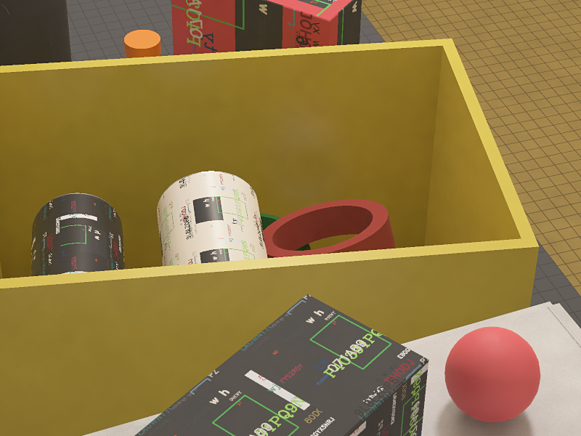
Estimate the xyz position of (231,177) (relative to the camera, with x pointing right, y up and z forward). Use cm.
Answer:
(-4.2, 2.9, 109.1)

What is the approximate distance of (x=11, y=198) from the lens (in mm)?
1227

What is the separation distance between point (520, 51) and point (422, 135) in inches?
61.77

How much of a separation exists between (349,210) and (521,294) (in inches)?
6.82

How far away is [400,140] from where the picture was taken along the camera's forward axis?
1245 mm

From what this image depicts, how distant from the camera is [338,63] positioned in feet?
3.904

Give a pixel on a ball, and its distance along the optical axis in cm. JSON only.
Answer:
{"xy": [492, 374], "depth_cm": 70.5}

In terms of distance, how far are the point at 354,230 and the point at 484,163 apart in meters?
0.120

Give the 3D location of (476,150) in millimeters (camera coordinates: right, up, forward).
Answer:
(135, 50, 1111)

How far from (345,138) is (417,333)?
25.1cm

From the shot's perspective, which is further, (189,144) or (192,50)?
(192,50)

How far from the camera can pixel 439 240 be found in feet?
4.131

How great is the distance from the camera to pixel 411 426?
67.1 cm

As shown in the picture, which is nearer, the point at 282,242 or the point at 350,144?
the point at 282,242

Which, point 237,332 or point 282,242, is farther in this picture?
point 282,242

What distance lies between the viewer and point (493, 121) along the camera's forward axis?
2587 mm

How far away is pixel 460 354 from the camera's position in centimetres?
71.6

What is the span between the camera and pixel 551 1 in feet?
9.531
